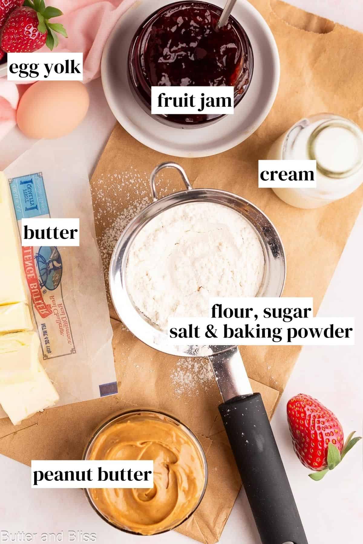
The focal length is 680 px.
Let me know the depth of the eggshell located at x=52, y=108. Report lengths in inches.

approx. 18.6 in

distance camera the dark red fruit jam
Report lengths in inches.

approx. 17.4 in

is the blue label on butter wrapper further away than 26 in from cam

no

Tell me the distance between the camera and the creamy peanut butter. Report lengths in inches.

approx. 18.5 in

